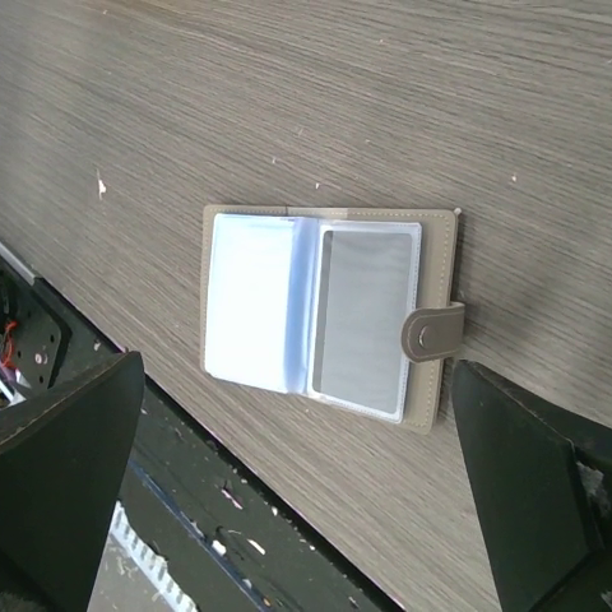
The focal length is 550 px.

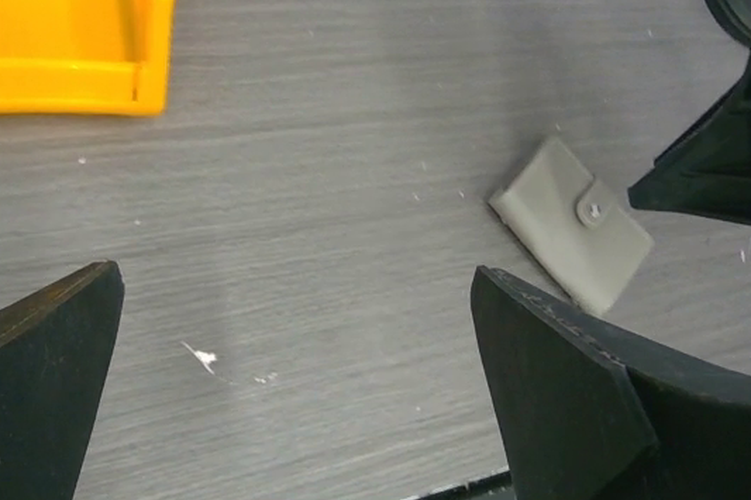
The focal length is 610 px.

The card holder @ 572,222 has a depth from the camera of 0.423 m.
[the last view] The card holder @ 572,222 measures 0.110 m across.
